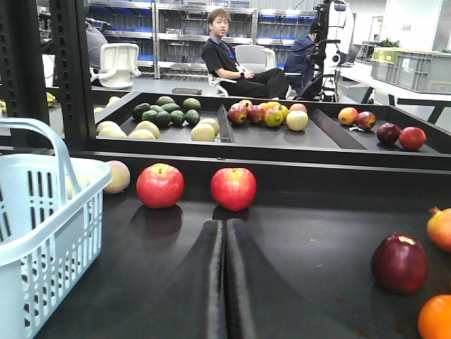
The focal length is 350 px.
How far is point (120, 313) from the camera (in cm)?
46.6
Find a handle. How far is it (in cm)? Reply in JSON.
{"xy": [30, 123], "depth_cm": 45.5}
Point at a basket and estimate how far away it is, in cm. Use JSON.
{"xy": [51, 225], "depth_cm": 38.6}
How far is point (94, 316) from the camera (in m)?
0.459
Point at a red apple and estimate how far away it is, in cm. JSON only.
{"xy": [234, 185], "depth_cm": 71.0}
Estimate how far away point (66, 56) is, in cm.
78.7
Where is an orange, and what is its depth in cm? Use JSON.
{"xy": [434, 318], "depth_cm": 41.6}
